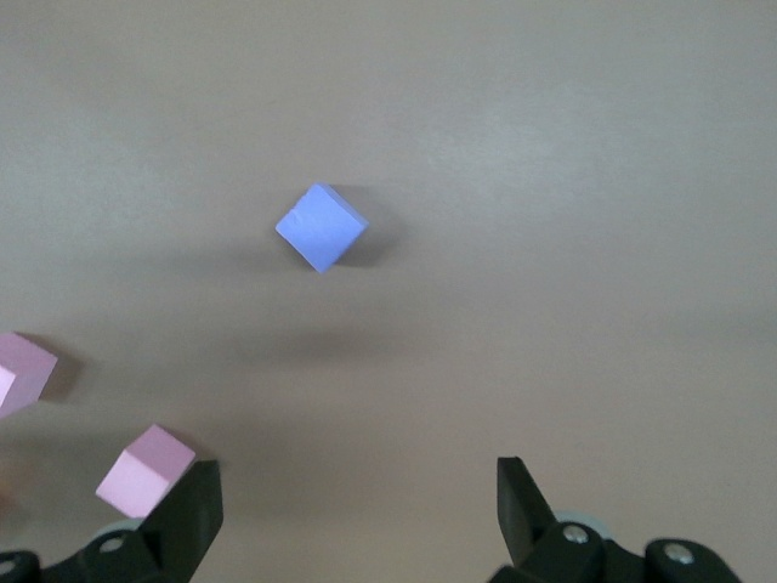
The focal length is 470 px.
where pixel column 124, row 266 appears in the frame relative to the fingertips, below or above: above
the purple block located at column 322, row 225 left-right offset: 4.9cm left
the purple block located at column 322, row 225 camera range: 42.2cm
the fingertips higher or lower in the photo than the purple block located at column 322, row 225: lower
